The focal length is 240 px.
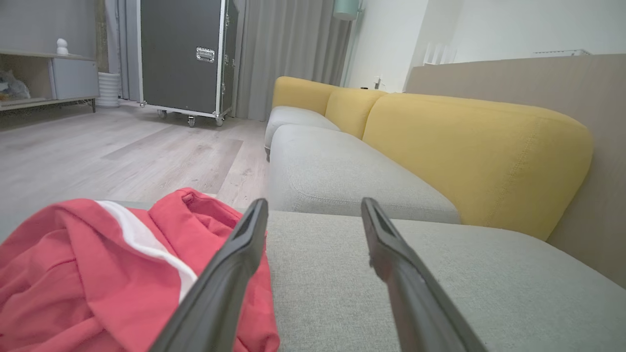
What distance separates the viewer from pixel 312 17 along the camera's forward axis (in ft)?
10.13

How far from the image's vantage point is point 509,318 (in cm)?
27.8

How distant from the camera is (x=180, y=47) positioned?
2058 millimetres

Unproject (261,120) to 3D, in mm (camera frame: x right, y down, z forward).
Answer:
(-744, -966, 3437)

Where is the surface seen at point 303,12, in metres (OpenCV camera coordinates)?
(-0.126, -2.269, 3.049)

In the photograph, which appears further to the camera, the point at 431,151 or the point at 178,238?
the point at 431,151

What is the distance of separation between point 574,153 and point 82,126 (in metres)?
2.77

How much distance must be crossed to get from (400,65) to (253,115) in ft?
7.12

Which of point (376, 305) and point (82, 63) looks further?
point (82, 63)

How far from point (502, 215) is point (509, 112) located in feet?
1.03

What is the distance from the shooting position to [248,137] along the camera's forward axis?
95.75 inches

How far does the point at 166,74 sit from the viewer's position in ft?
6.94

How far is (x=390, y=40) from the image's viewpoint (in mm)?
2085

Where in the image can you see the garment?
(88, 273)

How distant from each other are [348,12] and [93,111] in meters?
2.84

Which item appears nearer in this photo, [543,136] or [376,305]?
[376,305]

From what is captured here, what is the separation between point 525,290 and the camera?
335mm

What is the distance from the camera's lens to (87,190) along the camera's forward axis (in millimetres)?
1014
